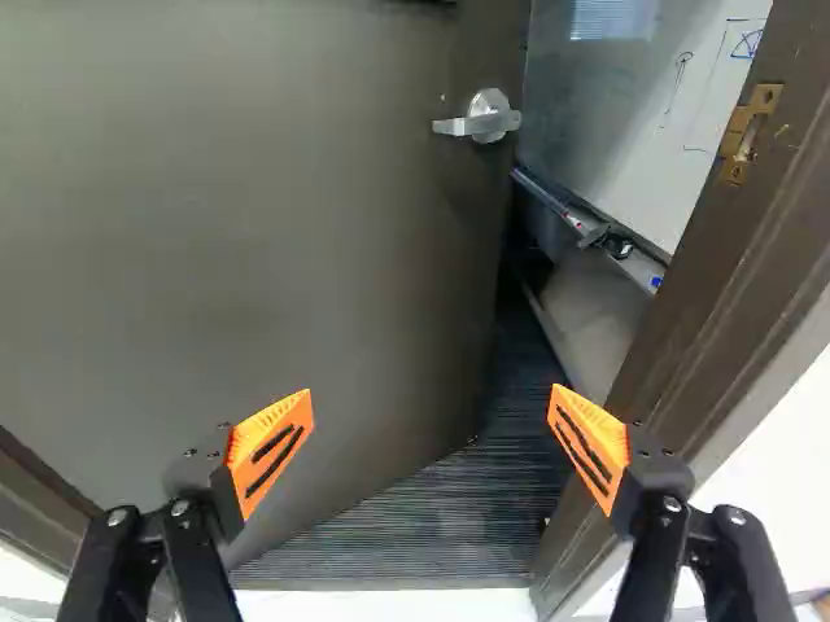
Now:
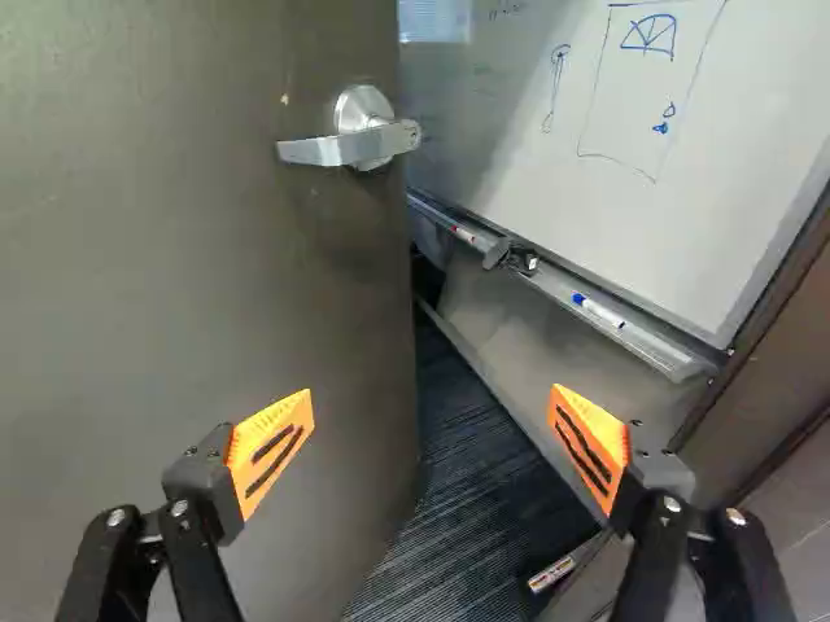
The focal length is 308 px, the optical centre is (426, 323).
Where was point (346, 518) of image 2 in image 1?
[416, 402]
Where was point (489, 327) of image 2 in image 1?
[581, 318]
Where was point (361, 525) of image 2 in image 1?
[424, 416]
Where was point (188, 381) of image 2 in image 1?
[360, 246]
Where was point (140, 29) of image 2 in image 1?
[386, 62]
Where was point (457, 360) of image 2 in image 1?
[544, 345]
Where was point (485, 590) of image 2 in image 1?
[507, 519]
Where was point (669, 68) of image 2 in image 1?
hidden
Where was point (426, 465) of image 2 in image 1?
[487, 415]
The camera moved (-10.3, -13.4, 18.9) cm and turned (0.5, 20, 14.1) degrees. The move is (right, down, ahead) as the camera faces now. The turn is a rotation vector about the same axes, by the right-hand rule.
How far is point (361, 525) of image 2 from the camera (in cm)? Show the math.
Same point in image 1: (424, 416)
Lens distortion: small
Without the rotation = (424, 416) rotated by (-0.5, -20, -14.1) degrees = (338, 435)
Disparity in y = 435 − 525 = -90 px
Pixels from centre = 435 − 323 = 112 px
Depth = (focal length × move down − pixels from centre × move ahead) / disparity = (308 × (-13.4) − 112 × 18.9) / (-90) = (-4127.2 − 2116.8) / (-90) = -6244 / (-90) = 69.4 cm
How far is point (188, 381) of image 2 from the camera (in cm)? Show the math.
Same point in image 1: (360, 246)
Lens distortion: small
Without the rotation = (360, 246) rotated by (-0.5, -20, -14.1) degrees = (213, 272)
Disparity in y = 272 − 381 = -109 px
Pixels from centre = 272 − 323 = -51 px
Depth = (focal length × move down − pixels from centre × move ahead) / disparity = (308 × (-13.4) − (-51) × 18.9) / (-109) = (-4127.2 − (-963.9)) / (-109) = -3163.3 / (-109) = 29.0 cm
